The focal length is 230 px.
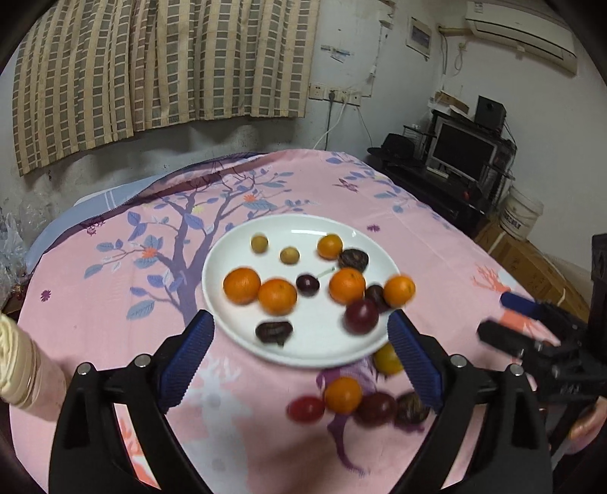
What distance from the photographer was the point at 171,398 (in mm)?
62

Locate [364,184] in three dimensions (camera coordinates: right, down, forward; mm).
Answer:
(173, -176, 597)

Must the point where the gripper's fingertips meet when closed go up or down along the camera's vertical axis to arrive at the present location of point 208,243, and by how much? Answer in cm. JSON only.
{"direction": "up", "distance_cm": 4.5}

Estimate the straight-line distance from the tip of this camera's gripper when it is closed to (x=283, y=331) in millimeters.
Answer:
98

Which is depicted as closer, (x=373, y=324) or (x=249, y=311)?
(x=373, y=324)

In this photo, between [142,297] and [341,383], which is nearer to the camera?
[341,383]

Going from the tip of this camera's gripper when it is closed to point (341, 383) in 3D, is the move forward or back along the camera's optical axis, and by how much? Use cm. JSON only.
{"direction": "forward", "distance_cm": 5.1}

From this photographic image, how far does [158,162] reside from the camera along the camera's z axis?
86.0 centimetres

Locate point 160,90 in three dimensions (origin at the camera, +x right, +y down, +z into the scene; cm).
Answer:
(-53.4, -60.7, 61.4)

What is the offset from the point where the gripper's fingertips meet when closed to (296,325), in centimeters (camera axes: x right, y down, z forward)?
(-0.4, 4.9, 12.3)

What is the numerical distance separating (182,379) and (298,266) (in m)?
0.261

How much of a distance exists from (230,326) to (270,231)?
179 millimetres

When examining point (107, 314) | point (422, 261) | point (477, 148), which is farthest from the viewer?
point (477, 148)

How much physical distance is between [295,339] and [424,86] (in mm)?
1773

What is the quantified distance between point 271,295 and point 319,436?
0.154 metres

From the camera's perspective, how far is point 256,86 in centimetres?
74.4

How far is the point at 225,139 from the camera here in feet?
3.153

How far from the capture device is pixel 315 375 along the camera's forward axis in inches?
8.35

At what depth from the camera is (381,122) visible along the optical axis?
4.082 ft

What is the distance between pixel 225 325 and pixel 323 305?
122 millimetres

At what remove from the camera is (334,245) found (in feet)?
1.086

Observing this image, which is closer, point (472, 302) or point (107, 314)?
point (107, 314)

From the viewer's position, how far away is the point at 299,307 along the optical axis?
272 mm

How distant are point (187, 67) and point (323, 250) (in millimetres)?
858

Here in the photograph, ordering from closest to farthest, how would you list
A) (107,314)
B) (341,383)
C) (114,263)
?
(341,383), (107,314), (114,263)

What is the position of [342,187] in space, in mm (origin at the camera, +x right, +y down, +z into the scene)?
(104, -155, 564)

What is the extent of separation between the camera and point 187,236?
357 mm
